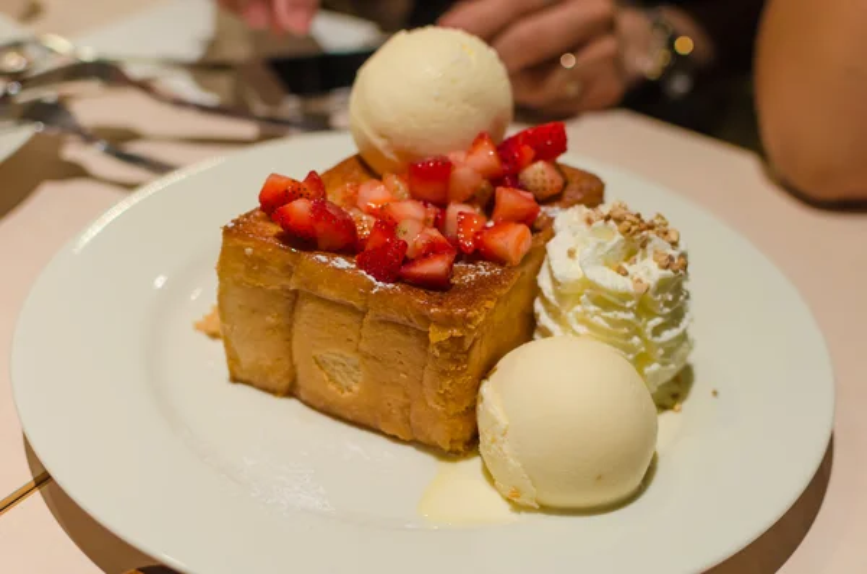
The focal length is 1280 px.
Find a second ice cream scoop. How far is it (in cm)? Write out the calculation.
Location: (567, 424)
Edges: (480, 396), (653, 451)
Span in the image = sqrt((653 - 480)^2 + (451 - 396)^2) = 182 px
True span: about 5.5 cm
Distance = focal length * true span / span in the image = 1280 * 5.5 / 182 = 38.7 cm
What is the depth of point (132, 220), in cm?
47.9
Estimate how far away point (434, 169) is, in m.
0.436
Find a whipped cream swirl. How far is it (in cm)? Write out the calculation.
Location: (619, 287)
Edges: (558, 214), (682, 367)
Span in the image = sqrt((682 - 558)^2 + (367 - 214)^2) = 197 px
True span: about 6.5 cm
Distance = focal length * true span / span in the image = 1280 * 6.5 / 197 = 42.2 cm
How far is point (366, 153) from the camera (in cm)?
47.1
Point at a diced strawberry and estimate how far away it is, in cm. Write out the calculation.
Location: (429, 271)
Edges: (400, 276), (454, 265)
Span in the image = sqrt((454 - 400)^2 + (276 - 265)^2) = 55 px
True span: about 1.7 cm
Distance = focal length * true span / span in the image = 1280 * 1.7 / 55 = 39.6 cm
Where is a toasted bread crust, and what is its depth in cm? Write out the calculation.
Location: (373, 324)
Edges: (220, 318), (529, 333)
Span in the image = sqrt((529 - 220)^2 + (333 - 318)^2) = 309 px
True span: about 10.2 cm
Distance = focal length * true span / span in the image = 1280 * 10.2 / 309 = 42.3 cm
